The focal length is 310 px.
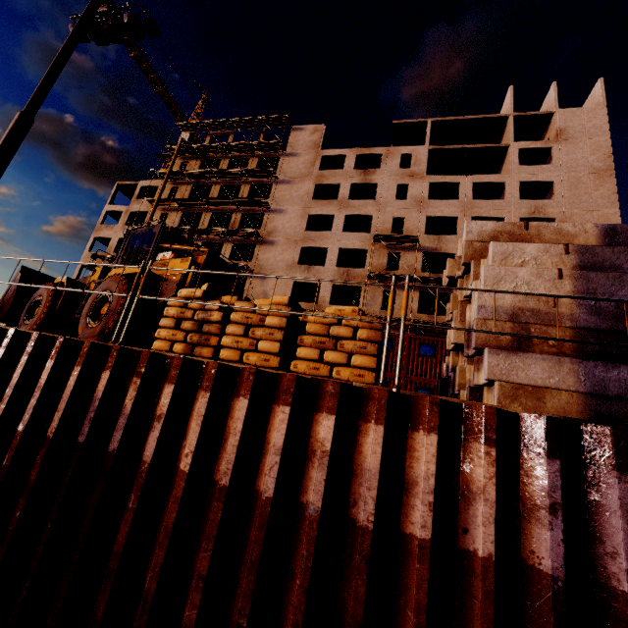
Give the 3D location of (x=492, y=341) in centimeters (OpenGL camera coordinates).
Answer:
(218, -34, -384)

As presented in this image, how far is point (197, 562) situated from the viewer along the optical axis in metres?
3.13

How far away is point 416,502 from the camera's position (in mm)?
2889

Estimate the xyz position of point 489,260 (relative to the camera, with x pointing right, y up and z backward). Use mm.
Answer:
(2375, 725, -4258)

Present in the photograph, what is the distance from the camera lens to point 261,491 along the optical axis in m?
3.22

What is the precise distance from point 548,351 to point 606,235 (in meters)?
2.33

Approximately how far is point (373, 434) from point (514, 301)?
2.47m

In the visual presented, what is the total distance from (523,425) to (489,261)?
221 cm

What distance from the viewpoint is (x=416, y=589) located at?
2654 millimetres

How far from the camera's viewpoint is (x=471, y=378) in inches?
185

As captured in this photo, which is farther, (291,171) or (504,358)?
(291,171)

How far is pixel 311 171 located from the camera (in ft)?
117

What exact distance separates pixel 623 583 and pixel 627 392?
70.9 inches

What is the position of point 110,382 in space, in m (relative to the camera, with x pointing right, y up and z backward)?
(-2.64, -0.88, -4.07)

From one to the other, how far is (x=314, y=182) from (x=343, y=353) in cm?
3420

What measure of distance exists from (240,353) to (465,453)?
3.25 meters

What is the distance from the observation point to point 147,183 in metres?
41.4

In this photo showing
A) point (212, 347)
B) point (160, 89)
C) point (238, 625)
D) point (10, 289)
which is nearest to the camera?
point (238, 625)

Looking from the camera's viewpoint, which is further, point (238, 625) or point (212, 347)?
point (212, 347)

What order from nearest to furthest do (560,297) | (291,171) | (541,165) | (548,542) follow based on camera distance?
(548,542) → (560,297) → (541,165) → (291,171)

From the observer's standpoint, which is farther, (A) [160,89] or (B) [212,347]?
(A) [160,89]

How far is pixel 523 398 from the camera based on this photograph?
3.54 meters

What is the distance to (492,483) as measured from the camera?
278 centimetres
